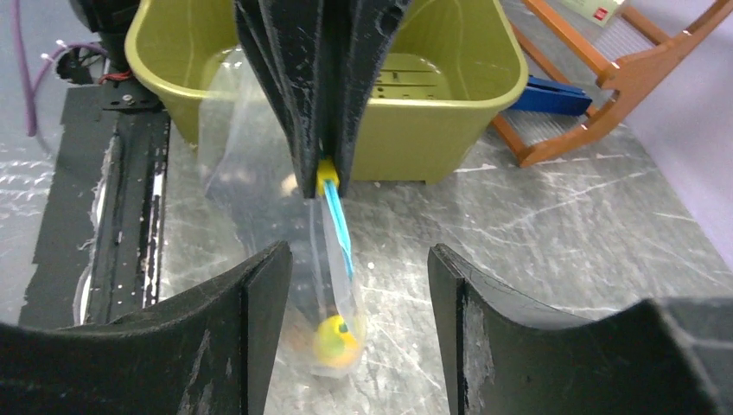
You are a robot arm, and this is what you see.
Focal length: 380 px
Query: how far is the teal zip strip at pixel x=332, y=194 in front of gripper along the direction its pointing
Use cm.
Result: 1.8 centimeters
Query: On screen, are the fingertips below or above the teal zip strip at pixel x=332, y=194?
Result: below
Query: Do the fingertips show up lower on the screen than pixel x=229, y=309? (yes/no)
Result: no
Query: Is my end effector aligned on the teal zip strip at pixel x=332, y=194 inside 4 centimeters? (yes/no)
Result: yes
